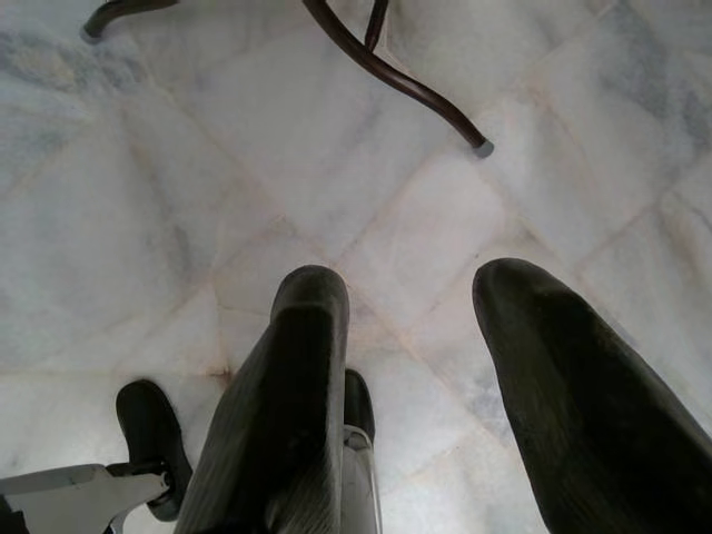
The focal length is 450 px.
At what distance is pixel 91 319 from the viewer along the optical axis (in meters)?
0.654

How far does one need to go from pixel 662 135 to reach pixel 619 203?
0.131 metres

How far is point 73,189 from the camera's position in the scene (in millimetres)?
673

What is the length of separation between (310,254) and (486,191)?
28.0 cm

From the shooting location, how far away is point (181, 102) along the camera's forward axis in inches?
26.98

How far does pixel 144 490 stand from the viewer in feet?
1.702

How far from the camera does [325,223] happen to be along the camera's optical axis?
0.670 metres

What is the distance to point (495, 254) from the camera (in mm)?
670

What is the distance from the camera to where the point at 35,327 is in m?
0.654

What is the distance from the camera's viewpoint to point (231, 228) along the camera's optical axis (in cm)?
66.7

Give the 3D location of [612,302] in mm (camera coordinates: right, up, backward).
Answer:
(382, -56, -667)

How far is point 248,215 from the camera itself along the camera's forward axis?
0.669 metres

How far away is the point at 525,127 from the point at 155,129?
567mm

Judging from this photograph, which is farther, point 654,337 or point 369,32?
point 654,337

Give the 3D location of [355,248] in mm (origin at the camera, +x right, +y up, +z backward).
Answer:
(-1, 24, -667)

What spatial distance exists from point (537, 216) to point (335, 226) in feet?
1.001

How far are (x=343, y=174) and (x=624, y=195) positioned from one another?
43.0cm

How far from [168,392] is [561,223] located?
2.064 ft

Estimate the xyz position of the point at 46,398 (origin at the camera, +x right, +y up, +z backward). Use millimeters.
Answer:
(-446, -193, -644)

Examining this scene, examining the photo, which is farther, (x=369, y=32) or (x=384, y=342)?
(x=384, y=342)

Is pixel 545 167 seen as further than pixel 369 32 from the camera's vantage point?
Yes
